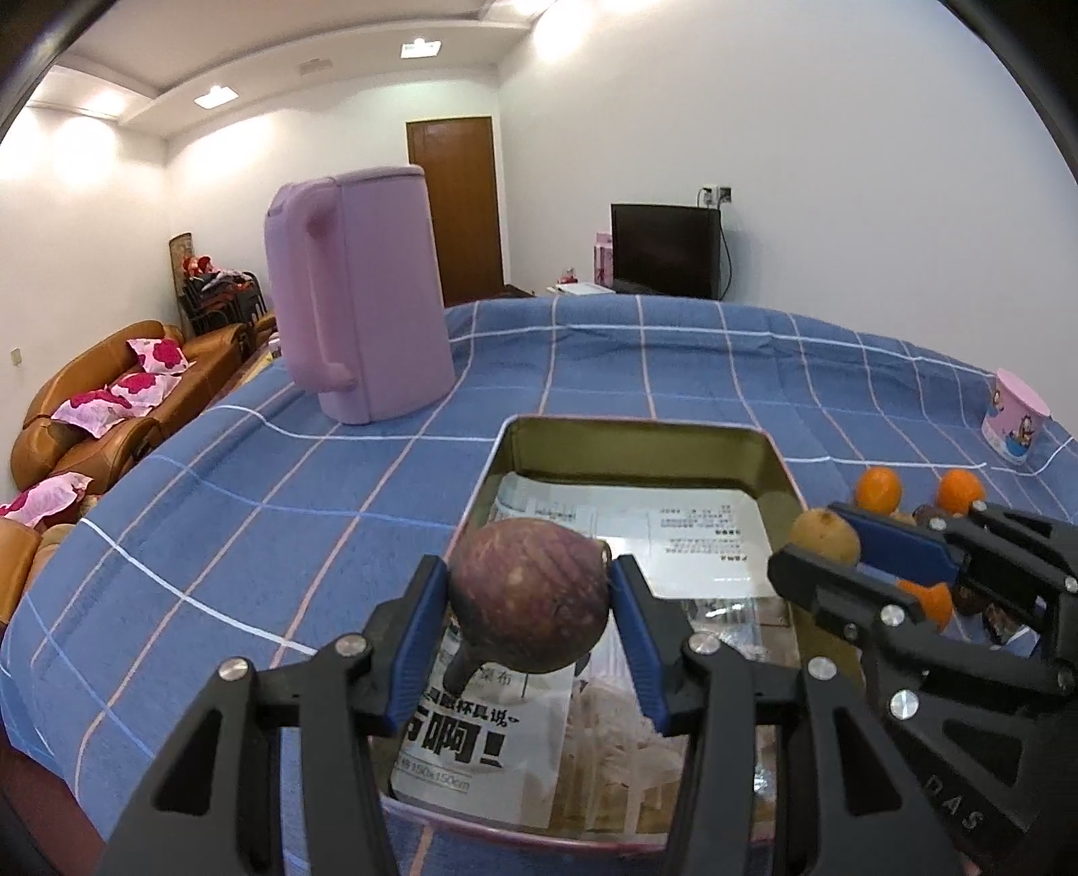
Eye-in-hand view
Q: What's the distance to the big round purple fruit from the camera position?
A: 9.8 cm
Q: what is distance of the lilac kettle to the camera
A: 25.8 cm
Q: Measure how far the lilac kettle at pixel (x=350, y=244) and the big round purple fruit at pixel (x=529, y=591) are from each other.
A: 28.5 cm
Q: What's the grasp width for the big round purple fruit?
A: 4.3 cm
